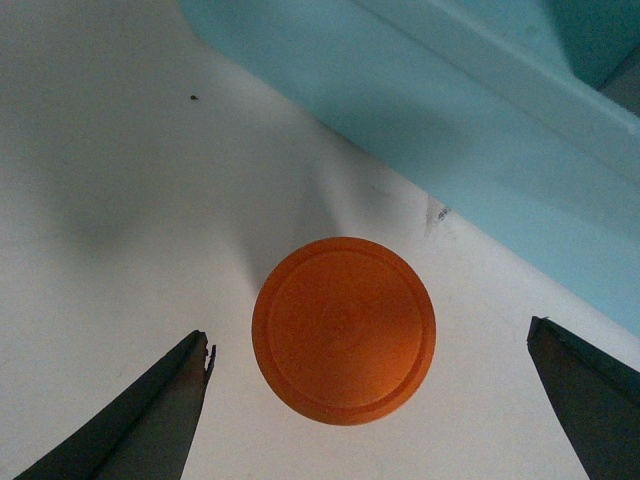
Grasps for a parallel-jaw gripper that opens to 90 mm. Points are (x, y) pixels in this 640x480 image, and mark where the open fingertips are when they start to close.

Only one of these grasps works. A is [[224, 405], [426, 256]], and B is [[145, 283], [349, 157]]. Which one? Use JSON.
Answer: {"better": "A", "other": "misses"}

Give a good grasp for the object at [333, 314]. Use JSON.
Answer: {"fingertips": [[326, 218], [335, 443]]}

